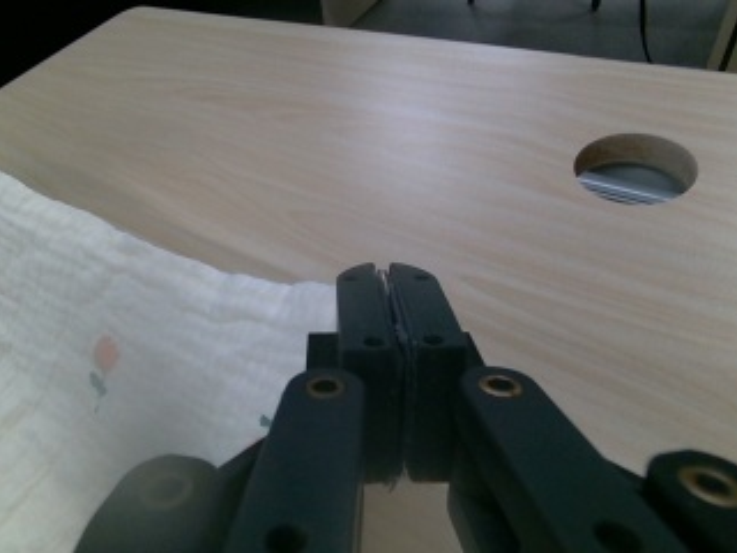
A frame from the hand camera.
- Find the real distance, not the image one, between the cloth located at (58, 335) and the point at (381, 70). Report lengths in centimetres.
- 25.2 centimetres
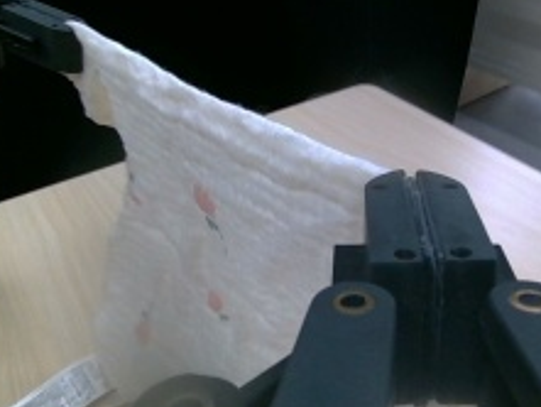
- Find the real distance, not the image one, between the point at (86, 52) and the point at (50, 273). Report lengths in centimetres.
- 28.0 centimetres
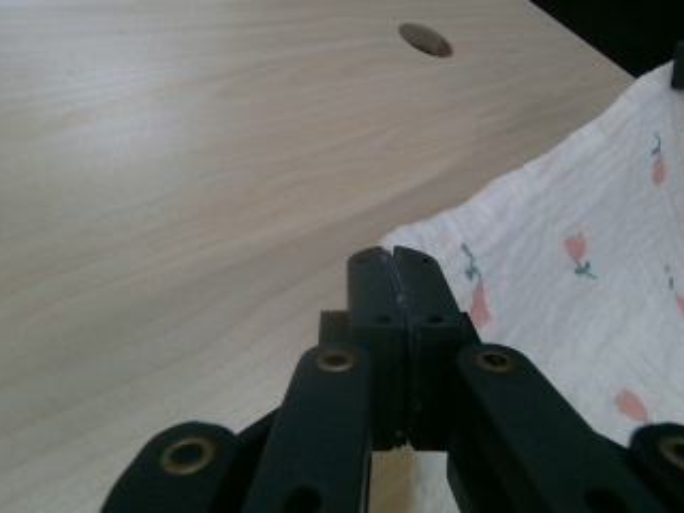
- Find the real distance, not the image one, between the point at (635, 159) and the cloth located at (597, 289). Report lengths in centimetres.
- 8.2 centimetres
